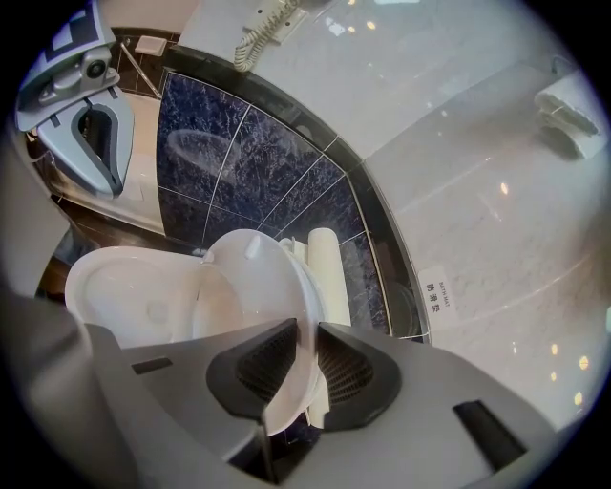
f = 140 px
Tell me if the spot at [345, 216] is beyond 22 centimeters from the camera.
yes

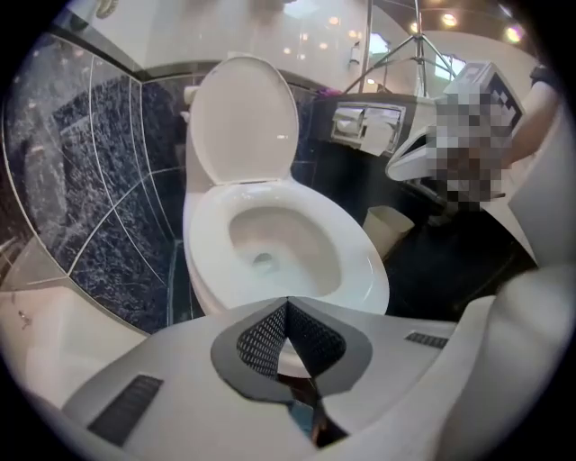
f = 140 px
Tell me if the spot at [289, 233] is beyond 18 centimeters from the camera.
yes

